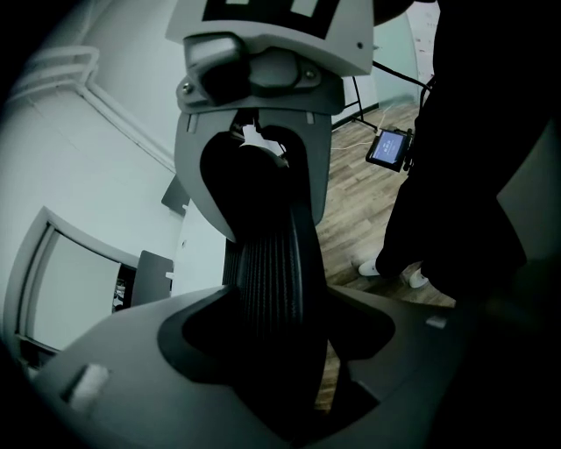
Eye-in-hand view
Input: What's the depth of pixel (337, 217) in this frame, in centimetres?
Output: 118.5
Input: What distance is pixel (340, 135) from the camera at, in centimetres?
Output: 164.2
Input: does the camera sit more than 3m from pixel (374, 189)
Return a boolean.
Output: False
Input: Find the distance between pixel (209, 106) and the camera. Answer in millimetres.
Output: 82
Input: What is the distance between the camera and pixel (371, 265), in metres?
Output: 0.806
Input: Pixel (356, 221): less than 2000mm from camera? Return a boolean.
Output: True
